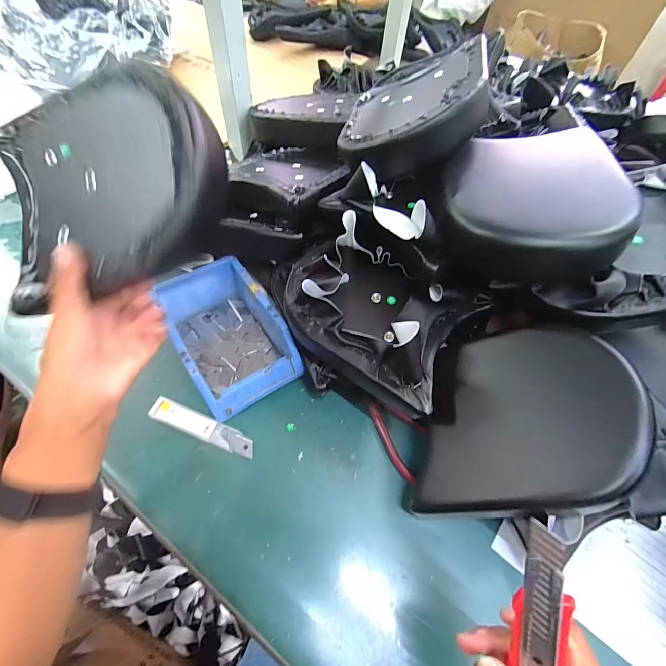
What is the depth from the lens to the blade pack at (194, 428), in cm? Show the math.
Opposite edges: (152, 405), (253, 450)
Physical span parallel to the image plane ≈ 12.8 cm
Span in pixels = √((253 - 152)² + (450 - 405)²) = 111 px
Focal length ≈ 340 px
Depth = focal length × physical span / span in pixels = 340 × 12.8 / 111 = 39.2 cm
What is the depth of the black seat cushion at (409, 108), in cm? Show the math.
Opposite edges: (337, 143), (496, 63)
Physical span parallel to the image plane ≈ 22.7 cm
Span in pixels = √((496 - 337)² + (143 - 63)²) = 178 px
Depth = focal length × physical span / span in pixels = 340 × 22.7 / 178 = 43.4 cm
